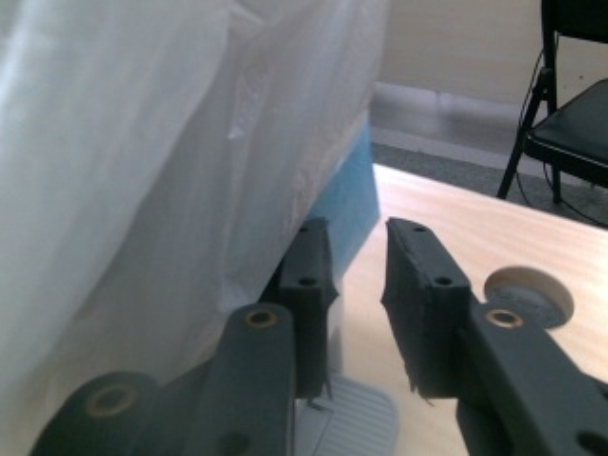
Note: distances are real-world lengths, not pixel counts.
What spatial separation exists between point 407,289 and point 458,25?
55.12 inches

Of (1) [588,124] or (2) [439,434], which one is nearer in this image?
(2) [439,434]

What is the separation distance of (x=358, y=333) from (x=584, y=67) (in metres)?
1.24

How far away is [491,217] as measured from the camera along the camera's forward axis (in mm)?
299

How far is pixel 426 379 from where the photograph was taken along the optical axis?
0.258 feet

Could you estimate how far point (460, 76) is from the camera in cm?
134.2

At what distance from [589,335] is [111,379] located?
0.803ft

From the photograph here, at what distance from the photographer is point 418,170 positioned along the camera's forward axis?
149.9 centimetres

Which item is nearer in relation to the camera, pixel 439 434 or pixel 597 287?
pixel 439 434

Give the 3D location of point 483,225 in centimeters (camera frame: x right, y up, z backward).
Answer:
(13.0, 0.2, -29.4)

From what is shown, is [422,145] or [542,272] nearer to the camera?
[542,272]

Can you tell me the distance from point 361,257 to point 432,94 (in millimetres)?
1753

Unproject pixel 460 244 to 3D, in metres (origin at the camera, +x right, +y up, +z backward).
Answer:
(0.109, -0.011, -0.283)

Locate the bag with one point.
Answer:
[109,171]

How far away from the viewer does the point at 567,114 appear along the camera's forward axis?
2.776 feet

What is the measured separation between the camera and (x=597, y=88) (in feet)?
3.01

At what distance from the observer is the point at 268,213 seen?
8.9 centimetres

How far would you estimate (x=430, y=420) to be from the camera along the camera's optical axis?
0.20 m
